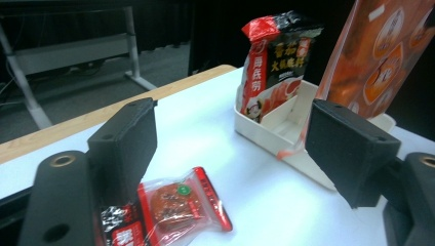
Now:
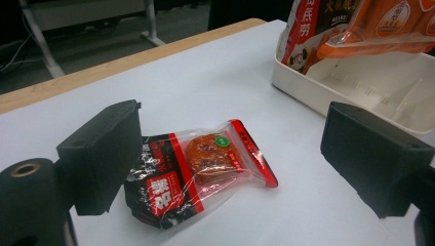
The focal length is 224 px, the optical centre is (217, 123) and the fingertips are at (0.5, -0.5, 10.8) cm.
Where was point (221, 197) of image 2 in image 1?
[181, 243]
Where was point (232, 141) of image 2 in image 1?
[193, 189]
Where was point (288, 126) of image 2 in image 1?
[247, 170]
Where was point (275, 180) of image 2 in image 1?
[230, 225]
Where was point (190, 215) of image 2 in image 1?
out of view
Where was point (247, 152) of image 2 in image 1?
[207, 198]
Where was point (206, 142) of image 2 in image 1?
[169, 192]
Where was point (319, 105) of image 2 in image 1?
[273, 148]
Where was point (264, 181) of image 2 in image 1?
[220, 226]
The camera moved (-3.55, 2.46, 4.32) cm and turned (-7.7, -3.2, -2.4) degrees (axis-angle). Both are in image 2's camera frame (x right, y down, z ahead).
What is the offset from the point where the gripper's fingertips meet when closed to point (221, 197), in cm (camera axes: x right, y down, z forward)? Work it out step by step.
In image 1: (181, 243)
Lens distortion: small
Without the rotation = (181, 243) rotated by (7.7, 3.2, 2.4) degrees = (191, 205)
Shift in x = 191 - 221 = -30 px
Pixels from centre = 191 - 217 = -26 px
Depth = (focal length × move right - pixels from centre × move ahead) / shift = (224 × (-3.55) - (-26) × 4.32) / (-30) = (-795.2 - (-112.32)) / (-30) = -682.88 / (-30) = 22.8 cm
Right of the camera = (x - centre x) × depth / focal length = (221 - 217) × 22.8 / 224 = 0.4 cm
Down from the camera = (y - centre y) × depth / focal length = (197 - 123) × 22.8 / 224 = 7.5 cm
From the fingertips = (right, down, depth) - fingertips = (0.4, 7.5, 22.8) - (0.5, -0.5, 10.8) = (-0.1, 8.0, 12.0) cm
Between the fingers? no
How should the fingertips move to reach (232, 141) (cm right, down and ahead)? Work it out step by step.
In image 1: (193, 189)
Lens distortion: small
Without the rotation = (193, 189) rotated by (7.7, 3.2, 2.4) degrees = (204, 156)
Shift in x = 204 - 232 = -28 px
Pixels from centre = 204 - 217 = -13 px
Depth = (focal length × move right - pixels from centre × move ahead) / shift = (224 × (-3.55) - (-13) × 4.32) / (-28) = (-795.2 - (-56.16)) / (-28) = -739.04 / (-28) = 26.4 cm
Right of the camera = (x - centre x) × depth / focal length = (232 - 217) × 26.4 / 224 = 1.8 cm
Down from the camera = (y - centre y) × depth / focal length = (141 - 123) × 26.4 / 224 = 2.1 cm
From the fingertips = (right, down, depth) - fingertips = (1.8, 2.1, 26.4) - (0.5, -0.5, 10.8) = (1.3, 2.6, 15.6) cm
Between the fingers? no
